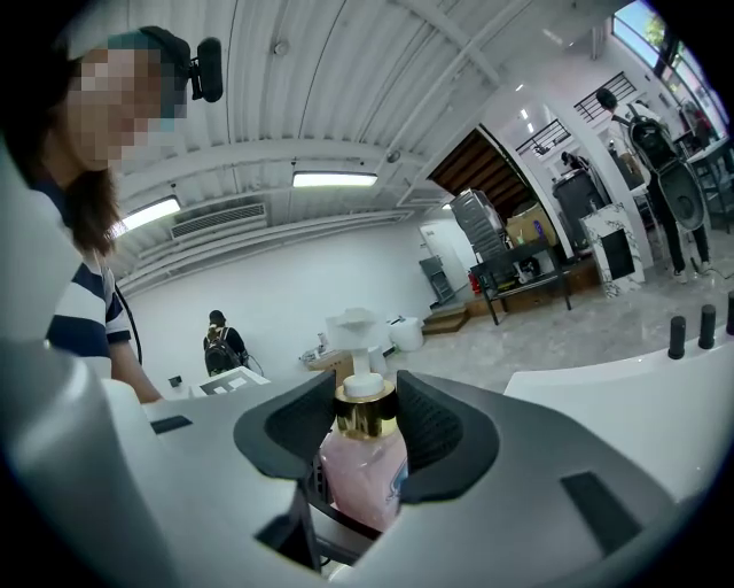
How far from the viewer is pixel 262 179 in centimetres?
169.9

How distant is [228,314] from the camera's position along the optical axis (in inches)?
81.08

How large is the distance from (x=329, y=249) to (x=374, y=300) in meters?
1.221

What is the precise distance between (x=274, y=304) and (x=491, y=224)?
11.274 feet

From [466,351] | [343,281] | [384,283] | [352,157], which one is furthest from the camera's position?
[384,283]

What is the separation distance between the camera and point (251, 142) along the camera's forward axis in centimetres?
120.0

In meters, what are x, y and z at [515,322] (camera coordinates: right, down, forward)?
(1.786, 0.408, 1.712)

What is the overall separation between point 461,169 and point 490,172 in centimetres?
53.9

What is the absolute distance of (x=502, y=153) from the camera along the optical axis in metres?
2.055

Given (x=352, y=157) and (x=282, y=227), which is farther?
(x=282, y=227)

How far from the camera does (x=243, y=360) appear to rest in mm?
1639

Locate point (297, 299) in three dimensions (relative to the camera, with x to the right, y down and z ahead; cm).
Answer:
(-108.1, 16.6, 256.4)

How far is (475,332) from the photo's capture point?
2102 millimetres

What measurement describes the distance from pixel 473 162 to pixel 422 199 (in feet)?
4.329

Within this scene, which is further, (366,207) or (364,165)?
(366,207)

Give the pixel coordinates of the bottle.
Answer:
[365, 471]

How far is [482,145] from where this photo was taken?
2.085 meters

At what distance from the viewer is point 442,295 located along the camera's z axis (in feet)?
12.326
